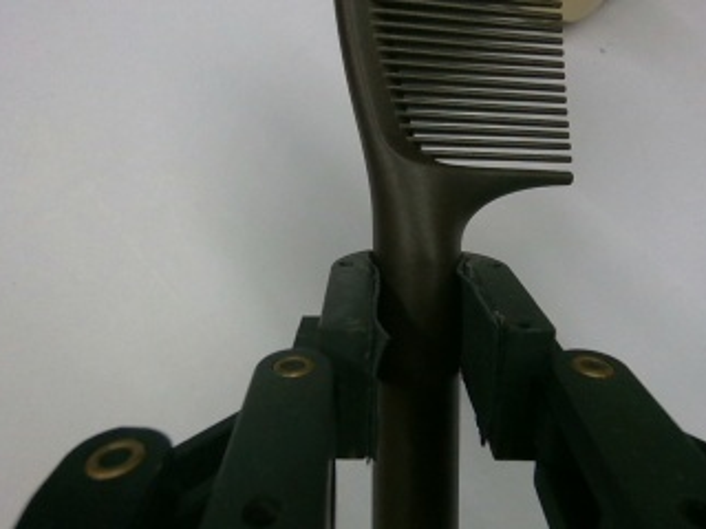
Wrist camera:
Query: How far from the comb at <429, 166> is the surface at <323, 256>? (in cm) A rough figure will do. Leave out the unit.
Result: 11
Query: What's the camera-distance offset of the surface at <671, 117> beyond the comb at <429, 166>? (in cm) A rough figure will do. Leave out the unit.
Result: 12
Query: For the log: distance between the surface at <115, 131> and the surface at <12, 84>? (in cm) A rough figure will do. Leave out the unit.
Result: 5
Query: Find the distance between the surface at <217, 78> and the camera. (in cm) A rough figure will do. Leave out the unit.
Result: 21
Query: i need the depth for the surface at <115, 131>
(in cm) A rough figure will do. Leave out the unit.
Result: 20
